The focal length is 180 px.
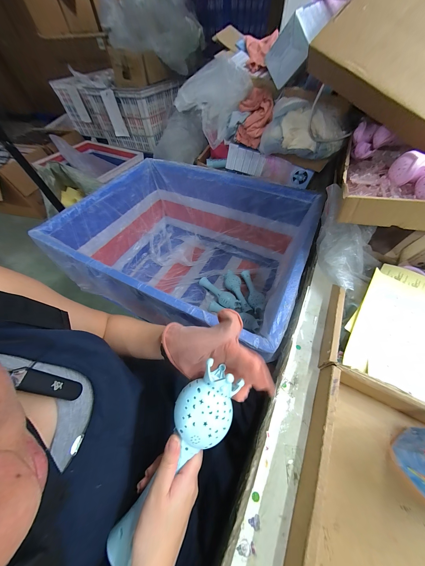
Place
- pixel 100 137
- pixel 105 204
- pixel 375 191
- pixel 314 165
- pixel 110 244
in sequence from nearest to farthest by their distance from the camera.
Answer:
pixel 375 191 < pixel 314 165 < pixel 105 204 < pixel 110 244 < pixel 100 137

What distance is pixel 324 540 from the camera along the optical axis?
237mm

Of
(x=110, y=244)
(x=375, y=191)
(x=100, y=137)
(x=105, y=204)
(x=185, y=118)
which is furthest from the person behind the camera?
(x=100, y=137)

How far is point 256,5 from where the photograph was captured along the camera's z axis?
153.4 cm

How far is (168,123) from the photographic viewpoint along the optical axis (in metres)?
1.355

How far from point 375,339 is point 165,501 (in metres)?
0.408

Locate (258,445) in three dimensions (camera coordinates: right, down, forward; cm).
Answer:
(7.5, 26.4, 29.8)

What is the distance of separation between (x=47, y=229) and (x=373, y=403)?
967 millimetres

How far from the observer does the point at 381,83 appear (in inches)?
14.05

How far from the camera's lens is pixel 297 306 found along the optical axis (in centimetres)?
43.8

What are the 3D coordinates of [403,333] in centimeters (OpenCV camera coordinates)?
(35.8, 9.5, 34.4)

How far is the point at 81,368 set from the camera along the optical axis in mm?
226

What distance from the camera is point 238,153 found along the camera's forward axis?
0.703 m

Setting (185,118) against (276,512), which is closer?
(276,512)

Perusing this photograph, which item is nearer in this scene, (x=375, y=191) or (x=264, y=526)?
(x=264, y=526)

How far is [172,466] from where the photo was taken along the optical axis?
8.75 inches

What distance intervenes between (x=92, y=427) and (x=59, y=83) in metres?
2.467

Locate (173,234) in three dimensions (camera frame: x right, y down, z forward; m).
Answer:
(-0.241, -0.296, 1.124)

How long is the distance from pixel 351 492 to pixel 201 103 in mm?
1038

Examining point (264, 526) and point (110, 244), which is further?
point (110, 244)

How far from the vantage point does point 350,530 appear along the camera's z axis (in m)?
0.241

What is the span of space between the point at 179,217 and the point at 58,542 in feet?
3.560

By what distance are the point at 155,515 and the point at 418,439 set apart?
356 millimetres
